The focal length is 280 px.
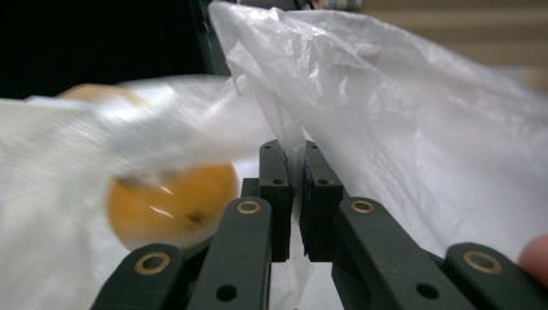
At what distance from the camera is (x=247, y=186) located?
0.090 m

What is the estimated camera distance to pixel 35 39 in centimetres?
109.0

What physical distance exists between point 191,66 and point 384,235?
5.238ft

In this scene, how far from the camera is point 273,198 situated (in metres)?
0.081

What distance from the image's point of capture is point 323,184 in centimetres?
8.2

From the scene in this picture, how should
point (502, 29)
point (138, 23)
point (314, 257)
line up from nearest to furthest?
point (314, 257), point (502, 29), point (138, 23)

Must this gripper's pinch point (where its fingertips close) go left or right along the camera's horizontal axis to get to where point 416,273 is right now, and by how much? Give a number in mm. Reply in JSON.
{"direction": "right", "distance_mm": 18}

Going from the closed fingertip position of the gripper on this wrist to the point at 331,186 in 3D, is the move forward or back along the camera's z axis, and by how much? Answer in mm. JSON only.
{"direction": "back", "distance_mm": 34}

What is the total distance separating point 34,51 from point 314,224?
1457 mm

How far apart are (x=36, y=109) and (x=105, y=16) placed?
1153 mm

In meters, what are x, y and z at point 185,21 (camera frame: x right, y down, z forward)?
(-0.429, -0.661, 1.373)

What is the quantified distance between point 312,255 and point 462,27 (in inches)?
57.38

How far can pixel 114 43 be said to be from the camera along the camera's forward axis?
129.8 cm

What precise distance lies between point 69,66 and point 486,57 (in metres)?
1.816

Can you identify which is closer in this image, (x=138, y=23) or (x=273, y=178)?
(x=273, y=178)

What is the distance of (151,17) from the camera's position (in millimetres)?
1319

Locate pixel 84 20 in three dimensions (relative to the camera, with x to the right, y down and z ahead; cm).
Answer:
(-80.5, -58.2, 119.1)

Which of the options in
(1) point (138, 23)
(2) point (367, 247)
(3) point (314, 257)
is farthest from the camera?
(1) point (138, 23)

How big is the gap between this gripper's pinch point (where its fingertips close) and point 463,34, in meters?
1.437

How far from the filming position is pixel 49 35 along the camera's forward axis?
1.125 metres

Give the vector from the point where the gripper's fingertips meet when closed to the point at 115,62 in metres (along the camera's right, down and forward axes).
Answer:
(-0.760, -0.453, 1.220)

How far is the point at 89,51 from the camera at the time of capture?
1.246 metres

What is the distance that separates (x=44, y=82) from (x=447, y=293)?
1507 mm

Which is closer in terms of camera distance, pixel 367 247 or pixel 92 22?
pixel 367 247

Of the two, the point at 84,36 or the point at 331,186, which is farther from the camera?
the point at 84,36

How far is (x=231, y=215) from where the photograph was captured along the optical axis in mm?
70

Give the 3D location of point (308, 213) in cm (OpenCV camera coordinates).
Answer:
(1.0, 1.7, 8.2)
